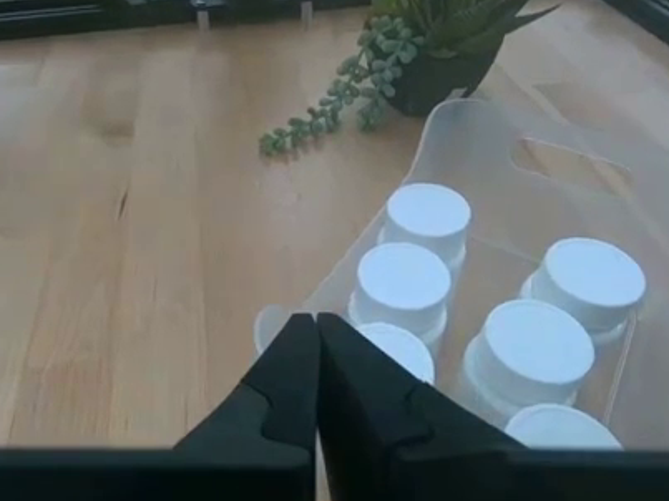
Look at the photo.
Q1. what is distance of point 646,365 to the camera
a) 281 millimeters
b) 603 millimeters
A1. a) 281 millimeters

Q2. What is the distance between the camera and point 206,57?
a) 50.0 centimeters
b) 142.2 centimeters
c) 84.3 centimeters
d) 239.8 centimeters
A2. a) 50.0 centimeters

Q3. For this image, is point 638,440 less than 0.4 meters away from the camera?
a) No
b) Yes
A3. b) Yes

